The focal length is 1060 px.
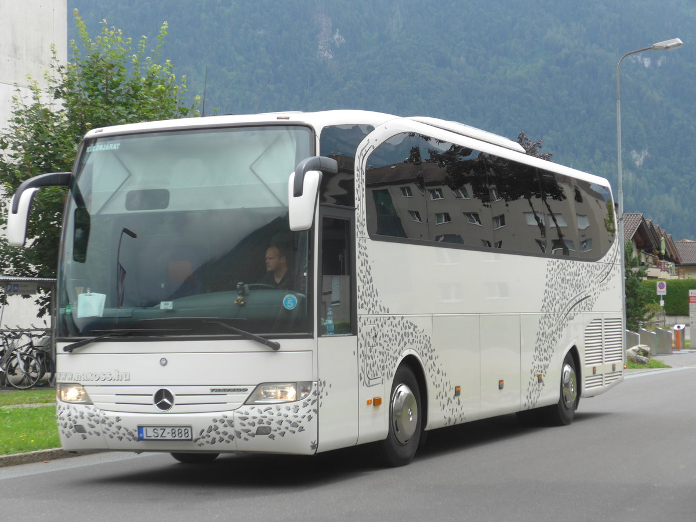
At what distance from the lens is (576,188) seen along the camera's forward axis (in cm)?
1593

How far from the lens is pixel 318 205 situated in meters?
9.07

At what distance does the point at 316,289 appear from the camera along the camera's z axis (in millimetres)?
8828

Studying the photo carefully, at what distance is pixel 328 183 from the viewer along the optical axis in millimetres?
9297

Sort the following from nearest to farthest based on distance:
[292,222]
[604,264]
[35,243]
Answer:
[292,222] < [604,264] < [35,243]

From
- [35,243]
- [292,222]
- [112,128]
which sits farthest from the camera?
[35,243]

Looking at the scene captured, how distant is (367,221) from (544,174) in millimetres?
5644

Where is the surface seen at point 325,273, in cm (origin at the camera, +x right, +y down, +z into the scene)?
(-19, 11, 904)

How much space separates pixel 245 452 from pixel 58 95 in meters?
16.8

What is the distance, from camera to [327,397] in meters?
8.93

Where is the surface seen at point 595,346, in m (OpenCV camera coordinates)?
(3.82, 1.32, 16.31)

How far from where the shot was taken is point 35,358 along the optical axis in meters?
22.8

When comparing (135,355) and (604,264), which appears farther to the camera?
(604,264)

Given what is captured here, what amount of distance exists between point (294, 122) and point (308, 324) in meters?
1.80

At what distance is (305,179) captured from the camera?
818cm

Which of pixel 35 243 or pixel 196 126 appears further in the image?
pixel 35 243

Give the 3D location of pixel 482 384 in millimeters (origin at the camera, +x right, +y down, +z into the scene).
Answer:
(1563, 1441, 12320)

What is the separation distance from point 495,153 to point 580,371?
4207mm

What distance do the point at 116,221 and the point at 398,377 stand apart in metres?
3.12

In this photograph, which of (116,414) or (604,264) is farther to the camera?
(604,264)

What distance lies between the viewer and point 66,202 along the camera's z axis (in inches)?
376

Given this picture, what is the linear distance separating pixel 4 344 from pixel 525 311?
13494 millimetres

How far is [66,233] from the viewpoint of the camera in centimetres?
936
